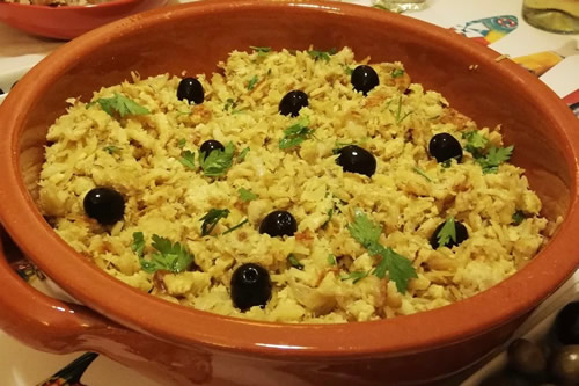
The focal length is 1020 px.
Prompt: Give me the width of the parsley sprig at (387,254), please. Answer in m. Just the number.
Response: 0.022

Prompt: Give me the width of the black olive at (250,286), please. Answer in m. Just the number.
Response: 0.017

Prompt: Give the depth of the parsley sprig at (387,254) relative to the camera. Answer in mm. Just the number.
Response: 473

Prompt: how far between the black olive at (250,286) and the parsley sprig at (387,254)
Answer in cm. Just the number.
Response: 6.6

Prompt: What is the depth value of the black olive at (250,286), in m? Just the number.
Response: 0.456

